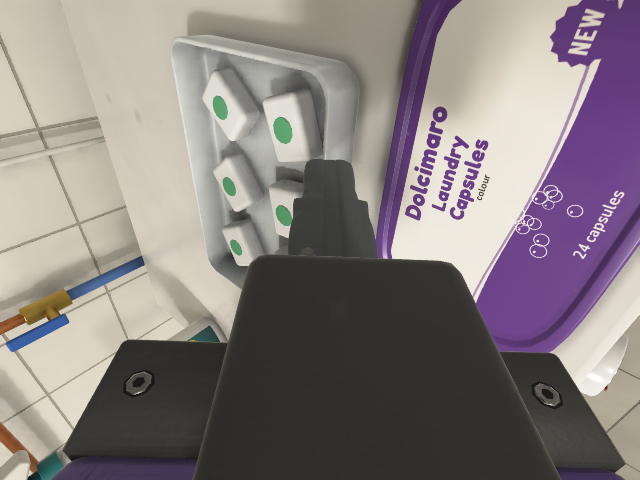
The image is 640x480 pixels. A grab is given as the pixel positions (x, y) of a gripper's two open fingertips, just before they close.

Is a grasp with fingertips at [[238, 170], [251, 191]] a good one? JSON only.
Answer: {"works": false, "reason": "too_narrow"}

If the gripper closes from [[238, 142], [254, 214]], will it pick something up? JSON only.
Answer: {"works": true}

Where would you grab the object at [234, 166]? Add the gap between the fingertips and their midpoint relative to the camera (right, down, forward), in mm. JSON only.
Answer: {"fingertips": [[228, 151], [261, 210]], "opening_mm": 54, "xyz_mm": [-60, -47, 282]}

